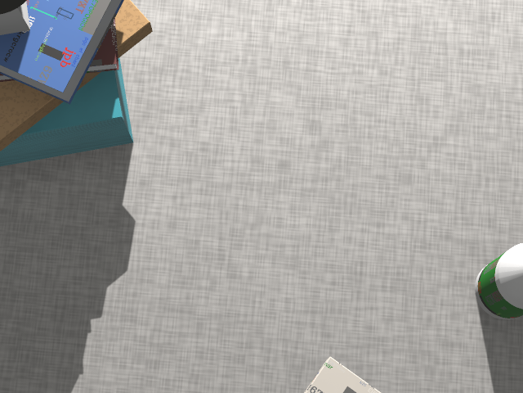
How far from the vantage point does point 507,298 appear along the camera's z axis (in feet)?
3.014

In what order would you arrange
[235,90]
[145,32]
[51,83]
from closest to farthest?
[51,83] → [145,32] → [235,90]

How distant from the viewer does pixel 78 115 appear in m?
0.968

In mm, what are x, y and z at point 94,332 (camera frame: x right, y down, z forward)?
(-171, 139, 1011)

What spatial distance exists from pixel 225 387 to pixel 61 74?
1.154ft

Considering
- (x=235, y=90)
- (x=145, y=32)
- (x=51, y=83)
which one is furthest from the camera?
(x=235, y=90)

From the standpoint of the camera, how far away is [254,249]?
1.030m

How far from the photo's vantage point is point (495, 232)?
1034 mm

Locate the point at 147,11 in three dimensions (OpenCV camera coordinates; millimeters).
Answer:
(-126, -204, 1090)

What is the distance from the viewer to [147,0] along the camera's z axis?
109.3cm

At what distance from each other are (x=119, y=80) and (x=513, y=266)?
0.436 meters

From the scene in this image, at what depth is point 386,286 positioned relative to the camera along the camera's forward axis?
1.021 metres

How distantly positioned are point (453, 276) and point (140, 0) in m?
0.454

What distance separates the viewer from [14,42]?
2.969 ft

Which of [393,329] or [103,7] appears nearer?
[103,7]

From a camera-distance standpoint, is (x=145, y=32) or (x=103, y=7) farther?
(x=145, y=32)

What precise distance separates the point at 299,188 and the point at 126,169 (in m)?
0.186

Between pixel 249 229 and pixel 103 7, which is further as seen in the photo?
pixel 249 229

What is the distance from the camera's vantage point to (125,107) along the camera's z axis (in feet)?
3.382

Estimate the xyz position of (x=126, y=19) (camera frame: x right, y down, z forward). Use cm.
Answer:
(-13.2, -17.3, 96.5)

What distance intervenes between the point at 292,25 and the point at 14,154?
33.0 cm

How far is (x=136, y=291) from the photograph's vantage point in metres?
1.020

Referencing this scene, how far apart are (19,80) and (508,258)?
488 mm
